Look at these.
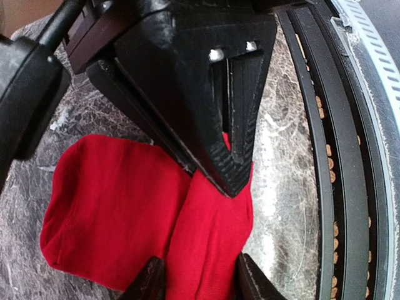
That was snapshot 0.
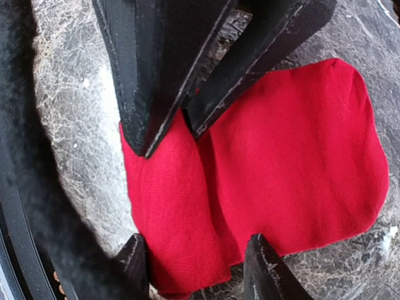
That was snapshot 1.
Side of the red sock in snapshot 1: right.
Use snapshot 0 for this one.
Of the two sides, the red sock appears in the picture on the left.
